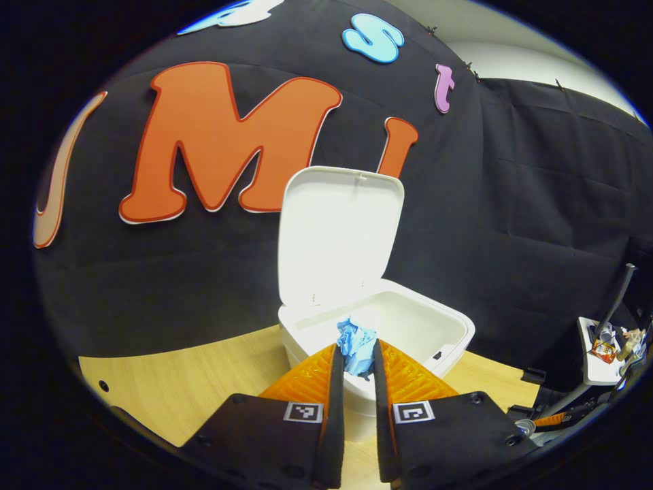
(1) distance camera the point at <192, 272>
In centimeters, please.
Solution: 34.9
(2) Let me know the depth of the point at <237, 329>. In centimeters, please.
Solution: 46.3
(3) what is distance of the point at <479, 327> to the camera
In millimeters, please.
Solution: 751
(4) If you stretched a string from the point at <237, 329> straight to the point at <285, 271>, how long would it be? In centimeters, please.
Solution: 33.1
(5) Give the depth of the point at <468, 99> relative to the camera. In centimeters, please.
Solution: 65.3
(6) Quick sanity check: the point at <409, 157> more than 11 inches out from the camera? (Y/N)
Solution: Y
